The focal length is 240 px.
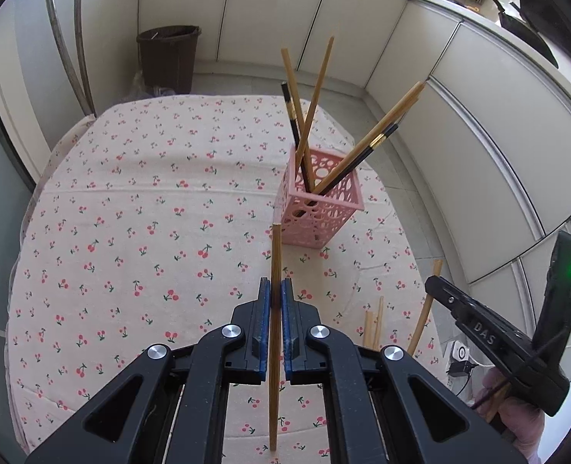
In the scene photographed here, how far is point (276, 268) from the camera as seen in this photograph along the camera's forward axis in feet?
0.400

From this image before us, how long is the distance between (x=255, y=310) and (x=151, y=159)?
12.35 inches

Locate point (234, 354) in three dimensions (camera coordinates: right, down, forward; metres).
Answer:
(-0.016, 0.039, 0.068)

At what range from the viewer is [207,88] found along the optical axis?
2.875 ft

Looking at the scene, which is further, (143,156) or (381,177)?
(381,177)

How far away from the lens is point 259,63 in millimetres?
937

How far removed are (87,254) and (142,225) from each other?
3.38 inches

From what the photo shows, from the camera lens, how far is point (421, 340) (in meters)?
0.273

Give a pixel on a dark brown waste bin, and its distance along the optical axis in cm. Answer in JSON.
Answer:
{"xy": [170, 55], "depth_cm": 58.6}

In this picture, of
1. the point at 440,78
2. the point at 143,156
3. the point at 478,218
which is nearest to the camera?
the point at 143,156

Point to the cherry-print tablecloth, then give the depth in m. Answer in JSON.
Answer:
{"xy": [131, 222], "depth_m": 0.253}

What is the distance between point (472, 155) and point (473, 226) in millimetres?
229

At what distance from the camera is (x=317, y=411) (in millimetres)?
203

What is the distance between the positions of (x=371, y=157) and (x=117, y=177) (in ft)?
2.931

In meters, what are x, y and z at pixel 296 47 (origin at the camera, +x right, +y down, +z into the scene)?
(0.059, -0.869, 0.868)

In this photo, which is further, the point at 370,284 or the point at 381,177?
the point at 381,177

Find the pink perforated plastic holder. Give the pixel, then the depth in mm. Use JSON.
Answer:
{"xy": [317, 203], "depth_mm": 224}

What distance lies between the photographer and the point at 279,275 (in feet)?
0.398

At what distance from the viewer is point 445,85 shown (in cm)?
59.7

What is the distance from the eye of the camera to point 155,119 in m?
0.346

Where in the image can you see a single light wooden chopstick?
[276, 345]
